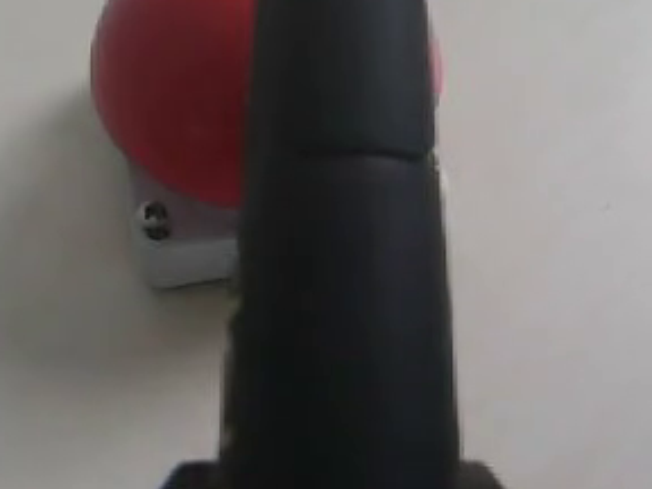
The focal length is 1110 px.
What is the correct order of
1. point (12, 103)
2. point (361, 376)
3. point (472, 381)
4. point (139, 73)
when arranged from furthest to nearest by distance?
point (12, 103) → point (472, 381) → point (139, 73) → point (361, 376)

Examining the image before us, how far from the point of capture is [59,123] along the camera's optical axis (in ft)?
1.10

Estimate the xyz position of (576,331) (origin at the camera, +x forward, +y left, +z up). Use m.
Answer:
(0.304, -0.068, -0.024)

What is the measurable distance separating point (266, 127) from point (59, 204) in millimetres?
223

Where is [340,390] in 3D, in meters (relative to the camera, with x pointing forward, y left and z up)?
(0.093, -0.001, -0.012)

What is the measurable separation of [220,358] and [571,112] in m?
0.13

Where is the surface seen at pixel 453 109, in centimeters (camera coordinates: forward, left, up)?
(34.3, -3.9, 4.2)

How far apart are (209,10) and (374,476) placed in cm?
18.6

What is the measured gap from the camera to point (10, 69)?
34.6 cm

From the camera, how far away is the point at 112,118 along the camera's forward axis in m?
0.27

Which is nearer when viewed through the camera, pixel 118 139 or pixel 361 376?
pixel 361 376

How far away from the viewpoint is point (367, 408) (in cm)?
9.3

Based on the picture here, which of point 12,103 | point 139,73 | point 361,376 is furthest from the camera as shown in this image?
point 12,103

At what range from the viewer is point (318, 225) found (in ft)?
0.33

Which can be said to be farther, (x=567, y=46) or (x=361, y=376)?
(x=567, y=46)

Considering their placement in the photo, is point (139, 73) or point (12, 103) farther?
point (12, 103)

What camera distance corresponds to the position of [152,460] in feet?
0.92

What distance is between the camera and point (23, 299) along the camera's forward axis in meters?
0.30

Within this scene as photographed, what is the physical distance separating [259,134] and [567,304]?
0.21 meters

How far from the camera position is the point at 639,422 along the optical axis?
0.953 feet

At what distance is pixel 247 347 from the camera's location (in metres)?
0.10

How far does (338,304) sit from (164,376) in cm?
20.4
